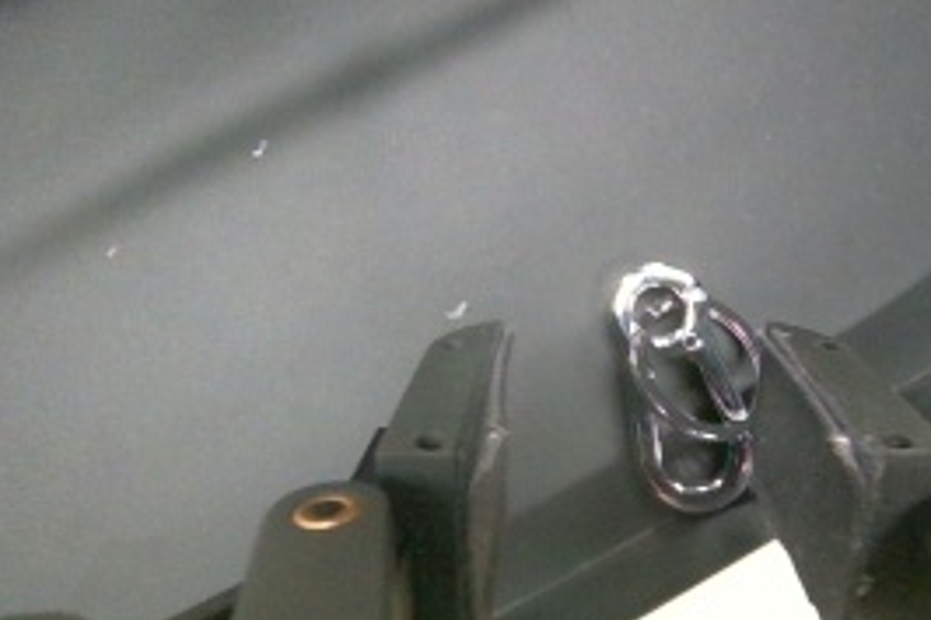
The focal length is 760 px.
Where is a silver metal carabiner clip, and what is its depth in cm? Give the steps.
Pixel: (687, 338)
Endpoints: (676, 270), (713, 509)
Apparent span = √((713 − 676)² + (509 − 270)²) = 242 px
Actual span ≈ 4.8 cm
Distance from the camera = focal length × actual span ÷ apparent span = 760 × 4.8 ÷ 242 = 15.1 cm
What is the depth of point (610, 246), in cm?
15.3
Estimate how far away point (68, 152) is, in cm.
13.9
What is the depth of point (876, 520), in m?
0.074
